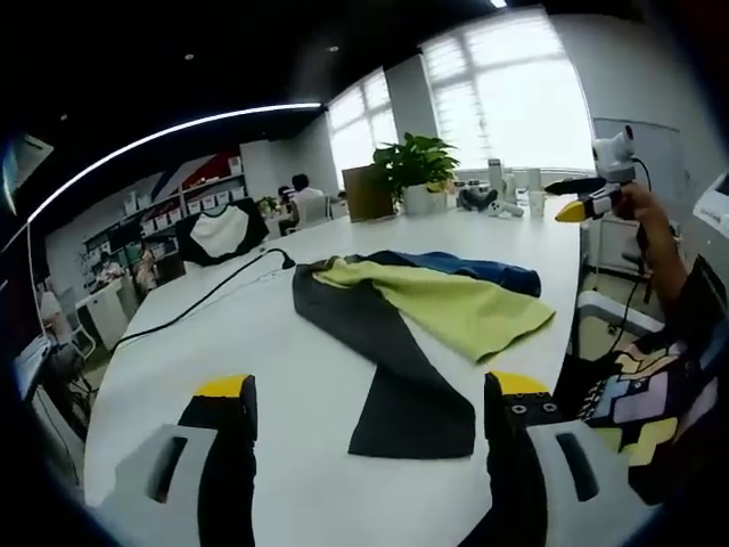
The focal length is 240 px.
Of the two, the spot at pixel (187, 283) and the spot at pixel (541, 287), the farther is the spot at pixel (187, 283).
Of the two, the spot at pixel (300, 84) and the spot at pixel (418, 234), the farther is the spot at pixel (300, 84).
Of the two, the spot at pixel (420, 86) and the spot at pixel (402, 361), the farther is the spot at pixel (420, 86).
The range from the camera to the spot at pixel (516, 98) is 156 cm.
